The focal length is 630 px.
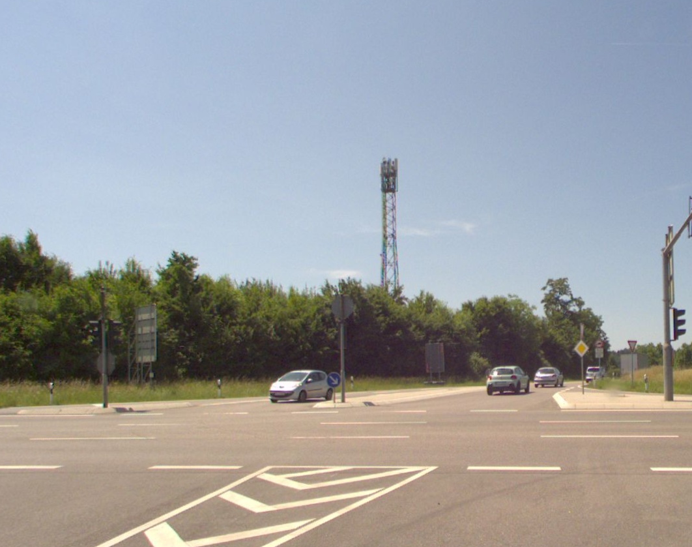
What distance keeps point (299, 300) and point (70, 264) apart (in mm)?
17933

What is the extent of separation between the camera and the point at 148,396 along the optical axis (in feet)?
116

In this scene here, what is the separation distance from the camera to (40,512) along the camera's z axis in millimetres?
7848

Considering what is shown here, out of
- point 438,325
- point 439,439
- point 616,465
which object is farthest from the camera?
point 438,325

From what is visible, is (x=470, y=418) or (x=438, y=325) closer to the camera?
(x=470, y=418)

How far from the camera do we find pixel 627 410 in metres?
19.2

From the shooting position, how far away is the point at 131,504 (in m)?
7.87

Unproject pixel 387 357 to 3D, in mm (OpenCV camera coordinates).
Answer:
(4411, 8138, 62388)

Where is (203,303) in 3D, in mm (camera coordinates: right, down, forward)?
(-11189, 2754, 57038)

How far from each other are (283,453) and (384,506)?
5.46 m

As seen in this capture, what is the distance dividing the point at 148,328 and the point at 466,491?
34174 millimetres

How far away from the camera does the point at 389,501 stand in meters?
7.33

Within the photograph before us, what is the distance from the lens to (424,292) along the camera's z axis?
75.1 m

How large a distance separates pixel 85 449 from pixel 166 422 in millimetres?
6510

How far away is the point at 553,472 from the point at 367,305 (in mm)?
51591

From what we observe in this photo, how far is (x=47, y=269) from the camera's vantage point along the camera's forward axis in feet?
191

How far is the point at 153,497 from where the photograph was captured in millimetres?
8509

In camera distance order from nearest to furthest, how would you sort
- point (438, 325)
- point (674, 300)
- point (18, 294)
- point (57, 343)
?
point (674, 300)
point (57, 343)
point (18, 294)
point (438, 325)

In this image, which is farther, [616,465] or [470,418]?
[470,418]

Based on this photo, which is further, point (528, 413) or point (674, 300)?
point (674, 300)

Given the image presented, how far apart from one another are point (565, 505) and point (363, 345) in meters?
53.7

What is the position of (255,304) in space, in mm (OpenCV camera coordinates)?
(-7069, 2825, 57252)

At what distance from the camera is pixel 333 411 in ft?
74.3
